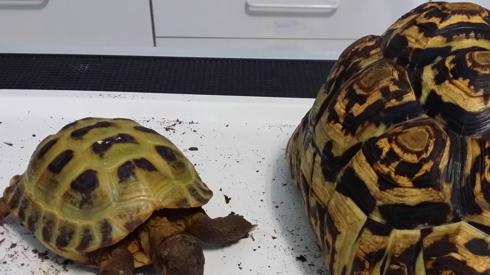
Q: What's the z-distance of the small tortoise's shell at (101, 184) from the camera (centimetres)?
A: 49.6 cm
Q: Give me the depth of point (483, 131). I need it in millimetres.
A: 440 mm
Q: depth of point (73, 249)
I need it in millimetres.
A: 490 mm
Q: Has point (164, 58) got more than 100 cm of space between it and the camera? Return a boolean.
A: false
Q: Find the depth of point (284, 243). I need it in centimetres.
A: 55.3 cm
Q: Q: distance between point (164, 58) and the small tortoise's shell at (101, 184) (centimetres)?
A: 34.2 cm
